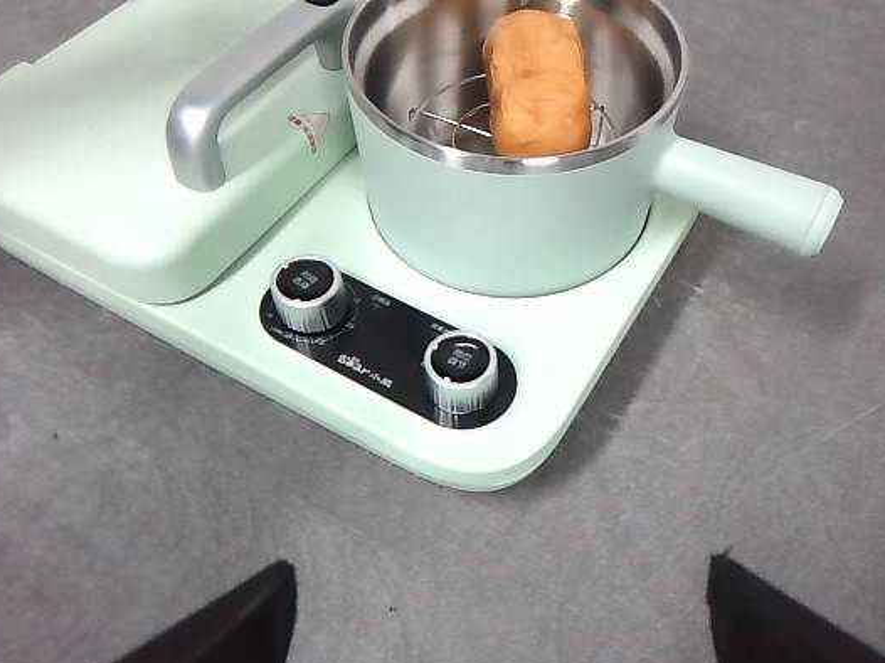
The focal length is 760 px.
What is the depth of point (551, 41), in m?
0.357
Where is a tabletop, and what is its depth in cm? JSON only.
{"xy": [857, 438], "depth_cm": 40.4}
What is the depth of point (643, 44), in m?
0.367
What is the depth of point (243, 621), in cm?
10.0
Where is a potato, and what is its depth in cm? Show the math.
Pixel: (537, 79)
Edge pixels: (488, 87), (585, 77)
Size in pixels = √((585 − 488)² + (87 − 77)²) = 98 px
Real size ≈ 4.6 cm
Distance from the camera = focal length × real size ÷ size in pixels = 760 × 4.6 ÷ 98 = 35.7 cm
